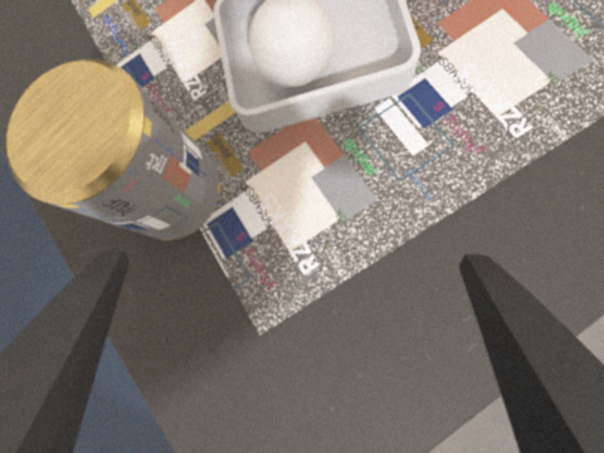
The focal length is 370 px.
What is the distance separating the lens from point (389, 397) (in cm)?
22.8

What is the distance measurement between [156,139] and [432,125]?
7.01 inches

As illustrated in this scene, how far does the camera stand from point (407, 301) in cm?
23.8

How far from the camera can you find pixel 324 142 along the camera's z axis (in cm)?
26.5

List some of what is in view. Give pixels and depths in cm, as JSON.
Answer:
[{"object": "ball", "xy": [291, 40], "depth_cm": 22.3}, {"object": "tray", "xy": [355, 54], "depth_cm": 27.2}, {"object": "can", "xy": [110, 152], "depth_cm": 16.0}]

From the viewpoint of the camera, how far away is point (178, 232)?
246mm

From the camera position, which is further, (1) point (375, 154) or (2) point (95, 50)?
(2) point (95, 50)

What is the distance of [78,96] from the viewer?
16.8 centimetres

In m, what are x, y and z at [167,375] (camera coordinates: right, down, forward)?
(-0.091, 0.101, 0.248)

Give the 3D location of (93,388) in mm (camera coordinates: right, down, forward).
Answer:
(-617, 478, 1063)

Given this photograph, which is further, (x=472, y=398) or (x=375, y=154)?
(x=375, y=154)

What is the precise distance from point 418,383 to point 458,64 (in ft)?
0.686

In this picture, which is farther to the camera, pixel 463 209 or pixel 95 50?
pixel 95 50

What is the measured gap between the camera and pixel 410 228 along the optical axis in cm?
24.5

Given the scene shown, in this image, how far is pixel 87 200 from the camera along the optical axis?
164 millimetres

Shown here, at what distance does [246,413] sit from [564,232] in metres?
0.223

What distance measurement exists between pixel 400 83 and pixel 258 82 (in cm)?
10.2

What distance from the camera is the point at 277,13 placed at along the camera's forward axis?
8.71 inches
